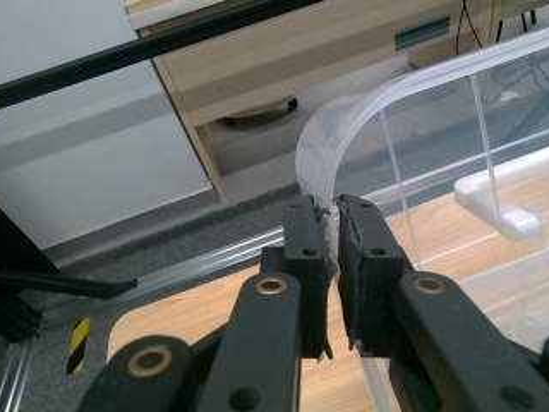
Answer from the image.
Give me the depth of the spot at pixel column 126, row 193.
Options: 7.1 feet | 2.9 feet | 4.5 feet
4.5 feet

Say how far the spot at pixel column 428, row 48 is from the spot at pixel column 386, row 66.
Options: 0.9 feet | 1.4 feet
0.9 feet

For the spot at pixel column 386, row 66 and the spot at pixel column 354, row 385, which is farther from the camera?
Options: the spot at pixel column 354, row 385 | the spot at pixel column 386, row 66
the spot at pixel column 386, row 66

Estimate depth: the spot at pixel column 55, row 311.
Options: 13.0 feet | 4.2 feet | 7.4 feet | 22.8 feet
4.2 feet

